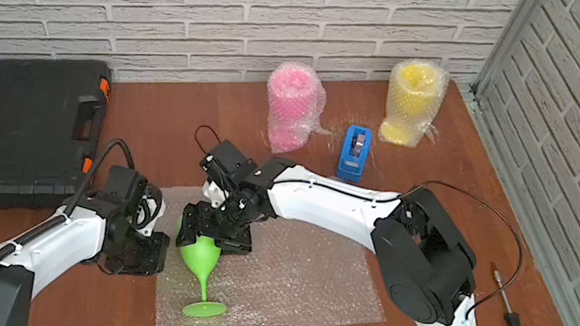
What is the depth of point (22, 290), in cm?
45.9
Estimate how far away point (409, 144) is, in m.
1.100
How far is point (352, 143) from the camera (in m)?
1.065
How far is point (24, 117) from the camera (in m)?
1.081
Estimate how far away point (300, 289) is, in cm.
90.9
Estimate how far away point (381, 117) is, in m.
1.150
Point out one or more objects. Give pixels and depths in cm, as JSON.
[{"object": "yellow plastic wine glass", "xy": [411, 99], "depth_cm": 99.2}, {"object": "black plastic tool case", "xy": [25, 137], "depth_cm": 103.0}]
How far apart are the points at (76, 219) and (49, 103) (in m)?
0.524
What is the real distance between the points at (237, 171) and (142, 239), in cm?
18.7
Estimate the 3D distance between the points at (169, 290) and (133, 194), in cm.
22.2
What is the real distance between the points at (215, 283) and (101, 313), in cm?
20.6
